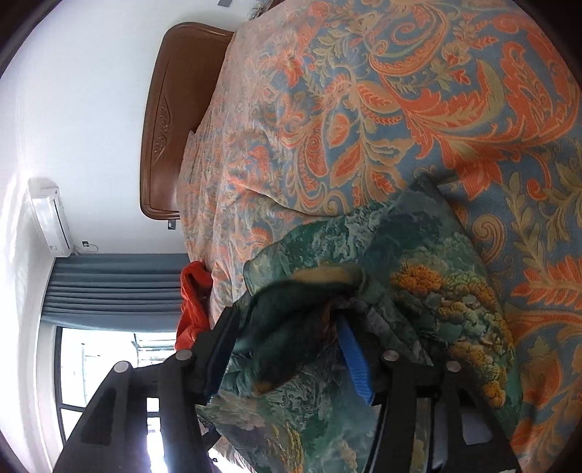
The image puts the surface at x=115, y=177 at a depth of 148.9 centimeters.
A straight line from the surface at x=192, y=237 to the surface at x=454, y=346 would be 155.3 centimeters long.
Along the camera's viewing axis, the surface at x=454, y=346 is 9.2 centimeters out.
The image puts the surface at x=469, y=202 at a depth of 10.7 centimeters.
